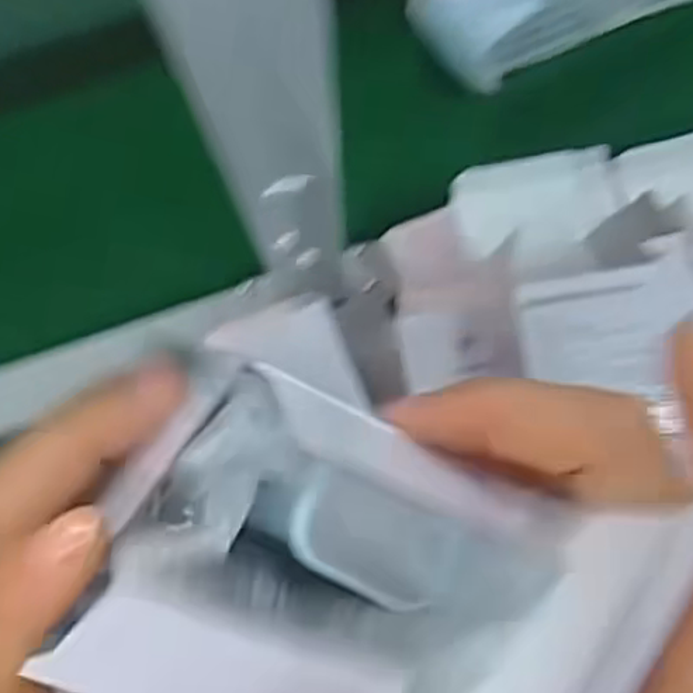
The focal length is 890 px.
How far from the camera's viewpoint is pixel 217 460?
0.153 metres

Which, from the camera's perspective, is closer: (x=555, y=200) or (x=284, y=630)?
(x=284, y=630)

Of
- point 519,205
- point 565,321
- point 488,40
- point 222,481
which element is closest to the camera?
point 222,481

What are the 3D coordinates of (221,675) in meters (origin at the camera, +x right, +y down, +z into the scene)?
(-0.023, 0.061, 0.170)

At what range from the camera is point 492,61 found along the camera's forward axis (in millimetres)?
594

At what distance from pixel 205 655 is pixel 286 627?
1.5 centimetres

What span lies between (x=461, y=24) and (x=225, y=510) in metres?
0.516

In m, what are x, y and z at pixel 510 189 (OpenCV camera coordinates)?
(0.090, -0.086, 0.478)

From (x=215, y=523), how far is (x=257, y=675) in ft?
0.121

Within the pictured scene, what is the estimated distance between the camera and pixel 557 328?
395mm

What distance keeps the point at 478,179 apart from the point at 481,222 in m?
0.024

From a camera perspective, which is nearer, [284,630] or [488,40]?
[284,630]

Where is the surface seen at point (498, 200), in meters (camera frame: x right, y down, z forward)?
(0.083, -0.080, 0.479)

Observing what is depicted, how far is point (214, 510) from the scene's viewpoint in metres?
0.153

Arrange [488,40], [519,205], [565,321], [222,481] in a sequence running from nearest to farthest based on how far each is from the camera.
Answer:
[222,481] < [565,321] < [519,205] < [488,40]

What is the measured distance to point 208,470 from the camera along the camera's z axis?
153mm

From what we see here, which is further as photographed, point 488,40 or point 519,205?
point 488,40

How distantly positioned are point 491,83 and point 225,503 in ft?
1.659

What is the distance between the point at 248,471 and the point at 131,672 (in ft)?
0.149

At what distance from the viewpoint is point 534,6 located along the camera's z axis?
599 millimetres

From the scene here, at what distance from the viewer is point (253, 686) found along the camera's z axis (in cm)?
17.2

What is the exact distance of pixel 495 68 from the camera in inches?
23.49

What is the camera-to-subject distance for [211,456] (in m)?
0.153
